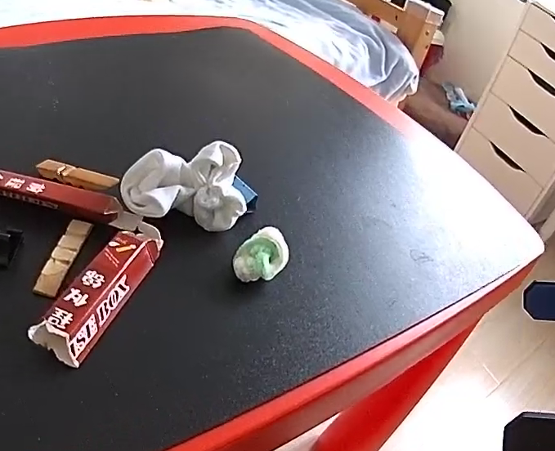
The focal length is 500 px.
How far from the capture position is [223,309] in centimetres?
25.4

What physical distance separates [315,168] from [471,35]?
207.7 centimetres

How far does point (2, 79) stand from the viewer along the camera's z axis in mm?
390

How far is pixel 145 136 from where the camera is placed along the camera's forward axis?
1.190ft

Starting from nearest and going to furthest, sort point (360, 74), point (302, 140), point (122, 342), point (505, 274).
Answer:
1. point (122, 342)
2. point (505, 274)
3. point (302, 140)
4. point (360, 74)

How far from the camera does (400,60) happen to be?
3.268ft

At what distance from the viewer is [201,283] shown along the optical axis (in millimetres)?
264

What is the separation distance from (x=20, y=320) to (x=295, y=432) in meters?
0.15

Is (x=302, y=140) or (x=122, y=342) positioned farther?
(x=302, y=140)

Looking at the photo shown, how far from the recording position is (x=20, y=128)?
1.095 feet

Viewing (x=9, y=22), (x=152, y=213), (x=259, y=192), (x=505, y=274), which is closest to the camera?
(x=152, y=213)

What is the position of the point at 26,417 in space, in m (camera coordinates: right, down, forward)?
(-0.102, 0.076, 0.176)

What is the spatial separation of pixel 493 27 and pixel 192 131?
2.10 m

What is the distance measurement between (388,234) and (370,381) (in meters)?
0.12

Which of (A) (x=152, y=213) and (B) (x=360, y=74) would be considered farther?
(B) (x=360, y=74)

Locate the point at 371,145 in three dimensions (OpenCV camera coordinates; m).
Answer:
(0.089, -0.077, 0.464)

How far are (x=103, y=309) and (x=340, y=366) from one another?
0.12 m

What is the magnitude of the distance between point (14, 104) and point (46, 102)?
0.03 metres

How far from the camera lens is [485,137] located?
1588mm

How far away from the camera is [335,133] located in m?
0.46

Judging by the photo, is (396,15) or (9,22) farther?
(396,15)

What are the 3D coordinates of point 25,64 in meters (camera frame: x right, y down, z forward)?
(-0.225, -0.165, 0.421)

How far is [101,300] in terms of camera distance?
0.719ft
